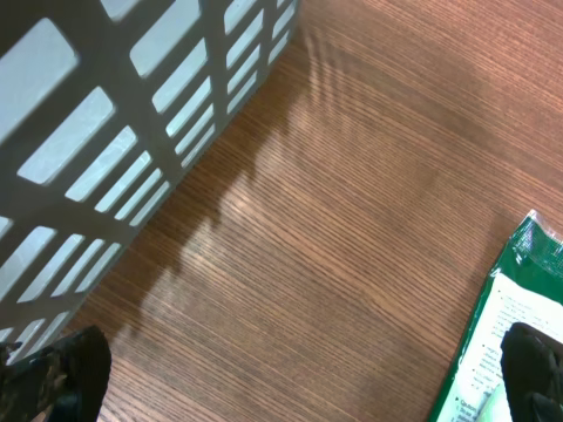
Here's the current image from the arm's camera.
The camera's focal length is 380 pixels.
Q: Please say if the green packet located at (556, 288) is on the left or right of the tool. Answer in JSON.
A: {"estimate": "right"}
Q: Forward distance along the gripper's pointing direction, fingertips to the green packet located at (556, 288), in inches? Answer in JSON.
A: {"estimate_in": 4.6}
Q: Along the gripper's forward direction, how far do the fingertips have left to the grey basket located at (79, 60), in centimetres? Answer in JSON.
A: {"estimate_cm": 1.8}
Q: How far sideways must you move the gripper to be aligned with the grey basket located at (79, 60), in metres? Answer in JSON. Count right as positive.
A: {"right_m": -0.050}
